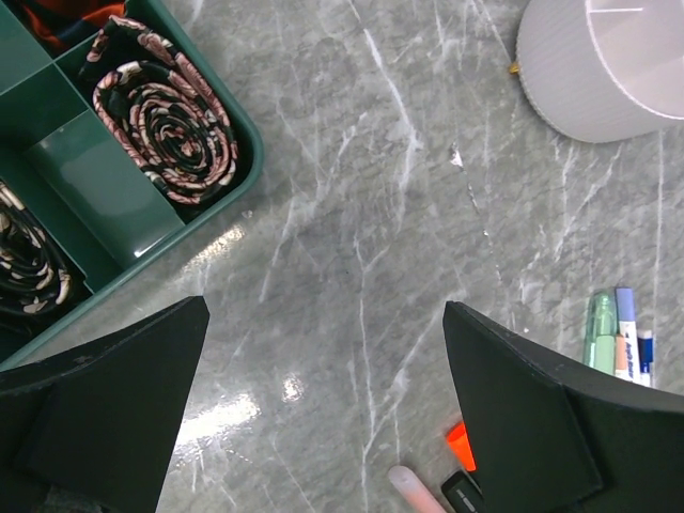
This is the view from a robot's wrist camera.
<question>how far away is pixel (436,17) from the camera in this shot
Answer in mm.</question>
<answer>342 millimeters</answer>
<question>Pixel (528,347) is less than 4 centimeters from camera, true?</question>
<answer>no</answer>
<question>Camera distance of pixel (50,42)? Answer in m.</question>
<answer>0.251 meters</answer>
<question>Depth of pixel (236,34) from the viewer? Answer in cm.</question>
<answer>30.9 centimeters</answer>
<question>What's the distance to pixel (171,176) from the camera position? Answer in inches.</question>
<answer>9.8 inches</answer>
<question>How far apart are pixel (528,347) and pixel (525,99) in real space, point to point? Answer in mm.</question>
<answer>327 millimeters</answer>
